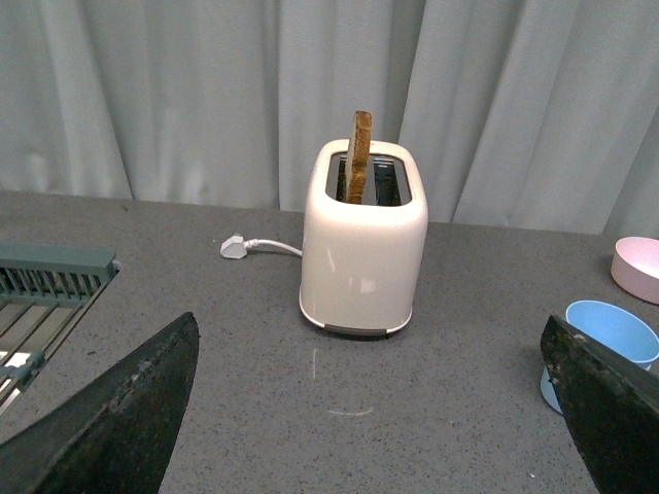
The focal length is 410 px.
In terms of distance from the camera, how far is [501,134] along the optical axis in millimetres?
626

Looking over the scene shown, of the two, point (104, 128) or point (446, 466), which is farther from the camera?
point (104, 128)

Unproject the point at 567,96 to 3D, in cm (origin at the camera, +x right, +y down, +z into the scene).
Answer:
(35.2, -23.1, 60.0)

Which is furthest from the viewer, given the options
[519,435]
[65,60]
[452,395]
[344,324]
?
[65,60]

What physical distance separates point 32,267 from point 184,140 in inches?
11.48

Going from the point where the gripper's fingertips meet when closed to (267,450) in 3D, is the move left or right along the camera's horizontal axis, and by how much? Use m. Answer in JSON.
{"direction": "left", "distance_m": 0.066}

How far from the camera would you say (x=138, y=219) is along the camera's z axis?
0.691 metres

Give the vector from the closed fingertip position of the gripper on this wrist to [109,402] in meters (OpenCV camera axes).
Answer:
(-0.047, 0.007, -0.034)

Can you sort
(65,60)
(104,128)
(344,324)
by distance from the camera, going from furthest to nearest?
(104,128), (65,60), (344,324)

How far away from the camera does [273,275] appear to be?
578 millimetres

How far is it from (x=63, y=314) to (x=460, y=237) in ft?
2.026

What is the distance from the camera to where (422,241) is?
1.410ft

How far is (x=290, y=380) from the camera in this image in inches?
16.98

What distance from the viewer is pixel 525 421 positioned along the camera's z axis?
0.407 metres

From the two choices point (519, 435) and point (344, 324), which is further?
point (344, 324)

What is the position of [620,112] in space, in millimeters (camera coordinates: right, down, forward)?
(433, -209, 604)

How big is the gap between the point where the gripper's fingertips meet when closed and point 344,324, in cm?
37.1

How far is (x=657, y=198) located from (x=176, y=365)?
84.8cm

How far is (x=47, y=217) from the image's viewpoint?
685mm

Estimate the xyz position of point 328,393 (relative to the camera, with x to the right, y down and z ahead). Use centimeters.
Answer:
(0.0, 14.4, 42.1)

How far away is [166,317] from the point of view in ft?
1.639

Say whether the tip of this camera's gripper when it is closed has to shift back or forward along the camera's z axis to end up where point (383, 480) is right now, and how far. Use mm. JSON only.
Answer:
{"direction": "forward", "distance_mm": 250}

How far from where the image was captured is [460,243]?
67.7 centimetres

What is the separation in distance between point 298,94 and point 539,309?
1.491 ft

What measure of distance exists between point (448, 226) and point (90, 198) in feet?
2.129

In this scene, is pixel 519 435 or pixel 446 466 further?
pixel 519 435

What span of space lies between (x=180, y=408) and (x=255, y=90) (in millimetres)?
605
